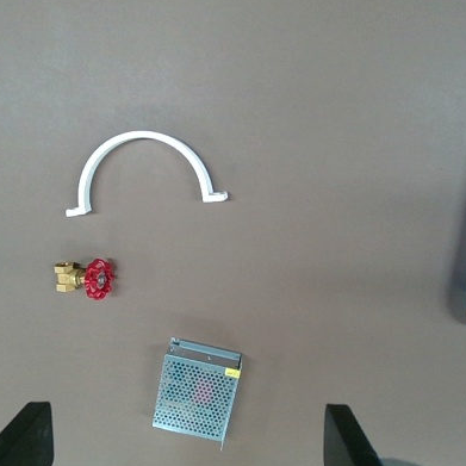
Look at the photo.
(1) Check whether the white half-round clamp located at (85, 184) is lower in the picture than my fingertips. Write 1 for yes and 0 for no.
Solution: 0
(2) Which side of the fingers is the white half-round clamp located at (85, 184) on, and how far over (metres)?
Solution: left by 0.150 m
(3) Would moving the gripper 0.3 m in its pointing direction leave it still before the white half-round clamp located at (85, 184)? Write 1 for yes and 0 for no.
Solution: 1
